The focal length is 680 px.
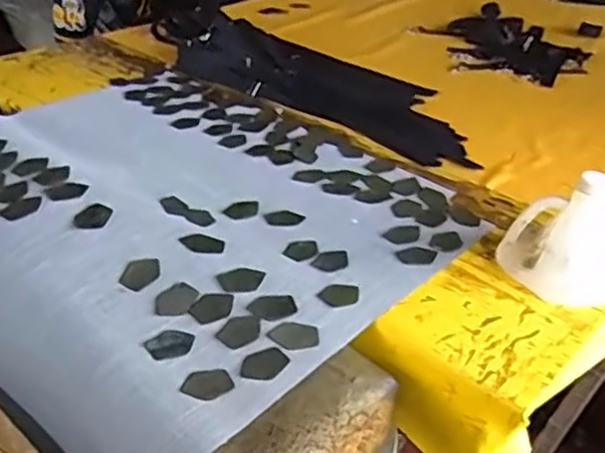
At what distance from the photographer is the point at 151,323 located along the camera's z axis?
0.75 m

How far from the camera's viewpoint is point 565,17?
6.298 feet

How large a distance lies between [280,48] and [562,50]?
27.16 inches

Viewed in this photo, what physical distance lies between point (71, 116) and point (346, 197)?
0.50 m

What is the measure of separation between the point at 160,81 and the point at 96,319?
29.67 inches

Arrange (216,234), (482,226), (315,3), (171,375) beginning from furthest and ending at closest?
(315,3) → (482,226) → (216,234) → (171,375)

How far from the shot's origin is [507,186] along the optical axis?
3.749ft

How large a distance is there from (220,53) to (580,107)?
73.4cm

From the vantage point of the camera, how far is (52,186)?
2.995 feet

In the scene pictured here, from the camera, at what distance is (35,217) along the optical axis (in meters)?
0.85

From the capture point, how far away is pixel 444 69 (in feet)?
5.16

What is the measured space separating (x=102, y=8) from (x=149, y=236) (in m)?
2.17

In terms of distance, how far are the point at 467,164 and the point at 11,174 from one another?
0.73m

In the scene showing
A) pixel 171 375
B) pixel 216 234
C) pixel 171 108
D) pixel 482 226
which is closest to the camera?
pixel 171 375

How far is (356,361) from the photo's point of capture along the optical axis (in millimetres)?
761

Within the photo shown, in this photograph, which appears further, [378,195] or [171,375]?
[378,195]

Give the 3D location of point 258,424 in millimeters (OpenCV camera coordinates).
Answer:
(-45, 201, 667)

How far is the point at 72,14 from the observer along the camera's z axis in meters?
2.65

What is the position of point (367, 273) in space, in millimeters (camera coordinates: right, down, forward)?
(82, 62, 880)

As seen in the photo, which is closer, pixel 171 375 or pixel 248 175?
pixel 171 375

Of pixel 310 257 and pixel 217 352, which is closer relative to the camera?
pixel 217 352

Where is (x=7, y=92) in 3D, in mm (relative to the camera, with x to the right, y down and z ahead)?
(-565, -255, 1288)

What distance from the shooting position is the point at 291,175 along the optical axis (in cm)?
110.1
